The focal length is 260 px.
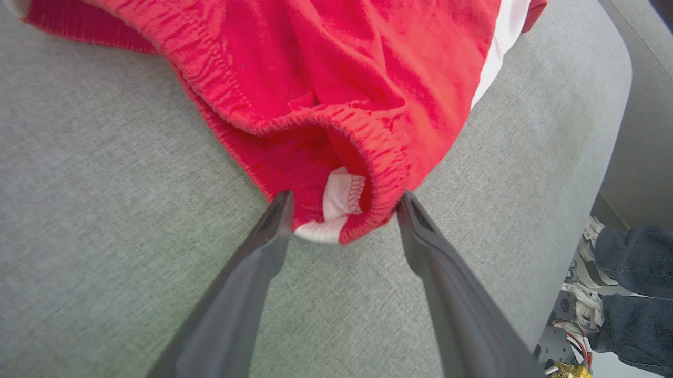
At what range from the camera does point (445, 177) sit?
0.157 meters

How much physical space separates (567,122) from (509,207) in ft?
0.401

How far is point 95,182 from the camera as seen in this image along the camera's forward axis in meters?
0.097

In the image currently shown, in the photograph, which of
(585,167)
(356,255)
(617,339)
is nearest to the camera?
(356,255)

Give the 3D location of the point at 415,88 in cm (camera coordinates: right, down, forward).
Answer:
(4.4, -5.1, 14.4)

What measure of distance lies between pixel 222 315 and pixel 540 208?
0.221 meters

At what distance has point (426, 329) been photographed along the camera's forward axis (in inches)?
5.27

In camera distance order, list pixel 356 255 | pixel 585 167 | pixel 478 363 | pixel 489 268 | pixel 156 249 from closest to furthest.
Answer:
pixel 478 363
pixel 156 249
pixel 356 255
pixel 489 268
pixel 585 167

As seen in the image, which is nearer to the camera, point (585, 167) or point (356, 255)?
point (356, 255)

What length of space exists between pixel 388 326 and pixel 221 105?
0.128 m

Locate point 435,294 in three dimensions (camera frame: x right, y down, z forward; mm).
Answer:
(27, 31, 69)

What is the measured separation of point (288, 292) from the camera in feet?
0.369

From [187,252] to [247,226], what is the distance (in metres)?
0.025

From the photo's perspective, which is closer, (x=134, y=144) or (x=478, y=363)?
(x=478, y=363)

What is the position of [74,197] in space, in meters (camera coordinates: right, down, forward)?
(-0.100, 0.007, 0.094)

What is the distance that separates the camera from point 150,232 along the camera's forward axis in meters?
0.100

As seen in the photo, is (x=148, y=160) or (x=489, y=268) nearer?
(x=148, y=160)

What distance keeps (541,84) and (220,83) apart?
25.5 cm

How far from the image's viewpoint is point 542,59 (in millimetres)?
225

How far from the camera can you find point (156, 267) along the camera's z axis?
0.320 ft

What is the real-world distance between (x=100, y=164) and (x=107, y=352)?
0.070 meters

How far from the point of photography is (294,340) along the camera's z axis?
10.9 cm

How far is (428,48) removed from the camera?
0.158 meters
